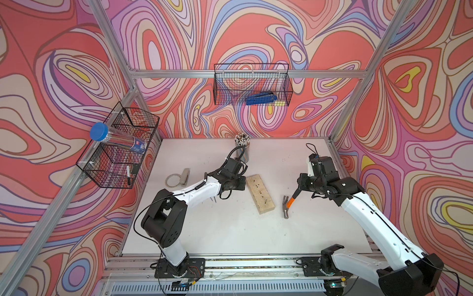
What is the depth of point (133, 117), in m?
0.98
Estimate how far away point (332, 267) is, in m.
0.64
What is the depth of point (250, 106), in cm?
109.5
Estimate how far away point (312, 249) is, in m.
0.81
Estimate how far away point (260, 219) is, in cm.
88.8
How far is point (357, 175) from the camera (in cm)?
102.3
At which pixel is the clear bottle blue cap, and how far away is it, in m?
(100, 131), 0.630 m
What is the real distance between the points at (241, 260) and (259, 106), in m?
0.82
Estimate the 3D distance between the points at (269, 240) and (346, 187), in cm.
45.5
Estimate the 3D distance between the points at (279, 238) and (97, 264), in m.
0.76
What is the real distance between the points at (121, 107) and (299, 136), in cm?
106.0
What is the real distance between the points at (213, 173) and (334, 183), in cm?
40.3
